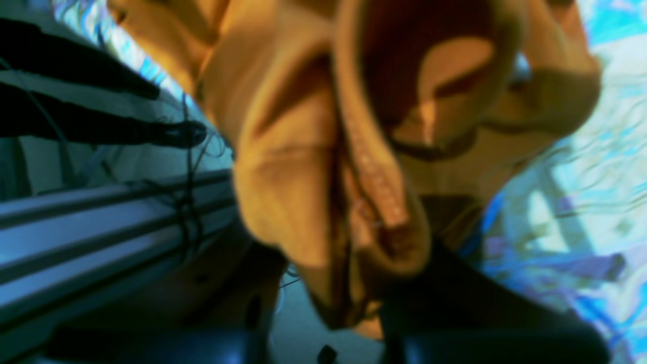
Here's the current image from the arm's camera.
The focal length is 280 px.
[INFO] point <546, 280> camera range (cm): 14.3
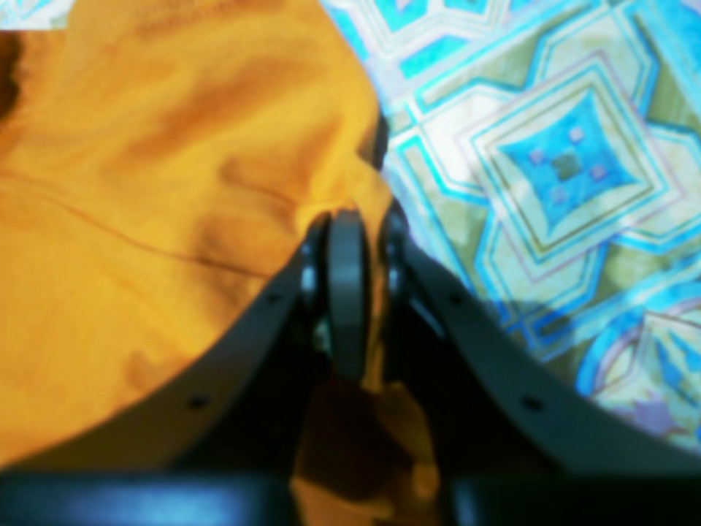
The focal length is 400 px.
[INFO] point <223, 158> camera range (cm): 11.8
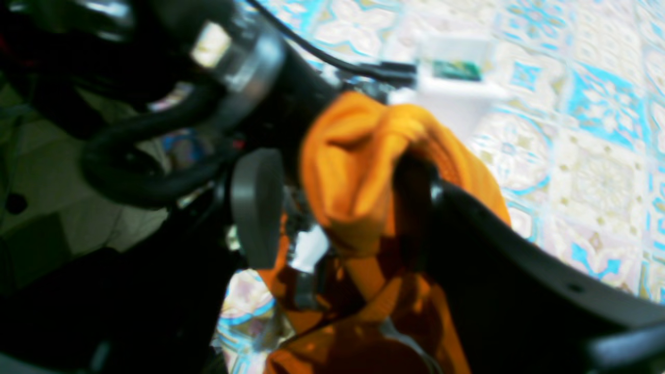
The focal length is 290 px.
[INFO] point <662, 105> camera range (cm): 27.7
